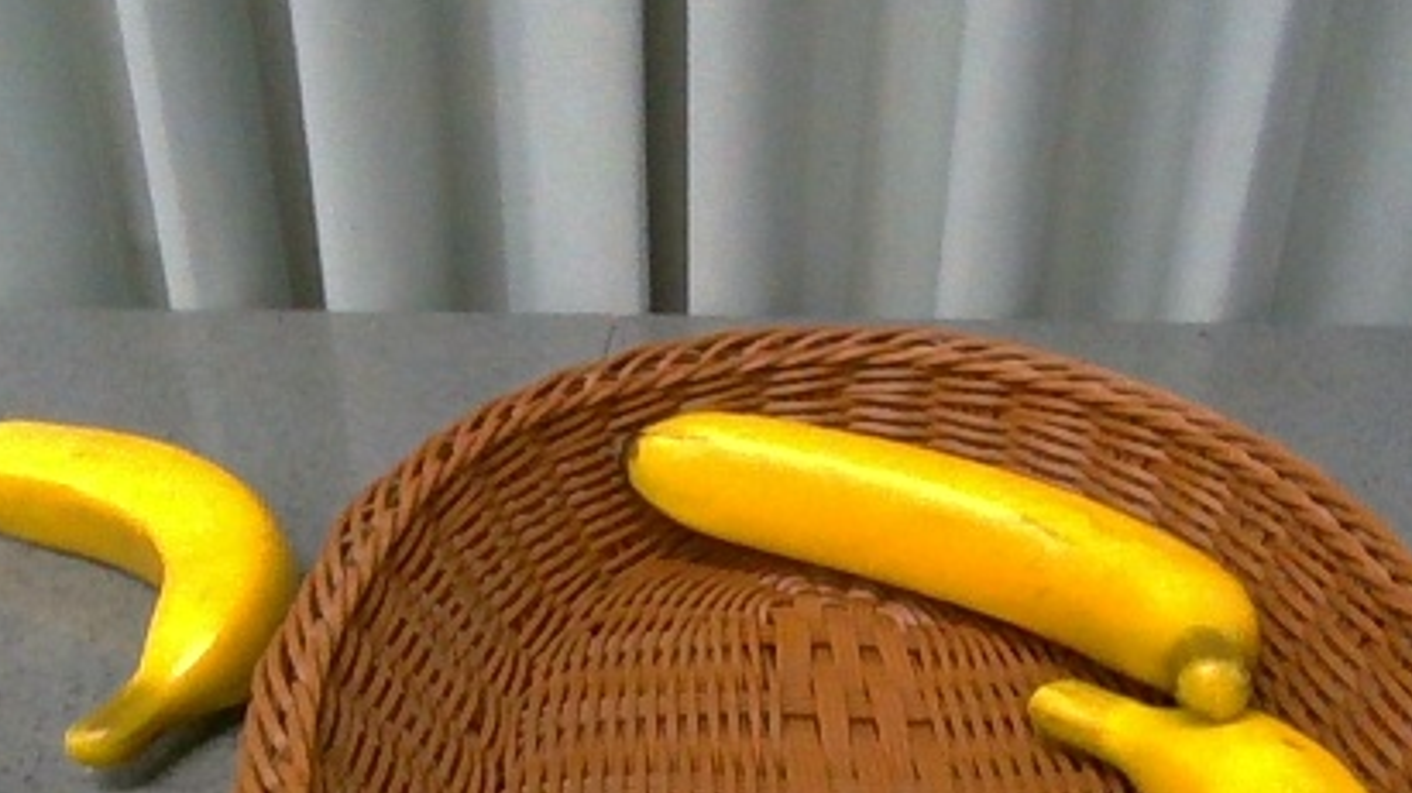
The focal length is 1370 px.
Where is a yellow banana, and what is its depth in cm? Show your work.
Pixel: (991, 540)
Edge pixels: (653, 426), (1257, 646)
Size in the image = √((1257 − 653)² + (646 − 426)²) = 643 px
Physical size ≈ 17.5 cm
Distance = focal length × physical size ÷ size in the image = 1370 × 17.5 ÷ 643 = 37.3 cm
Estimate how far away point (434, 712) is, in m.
0.324
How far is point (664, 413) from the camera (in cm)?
41.4
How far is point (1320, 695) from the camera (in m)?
0.320
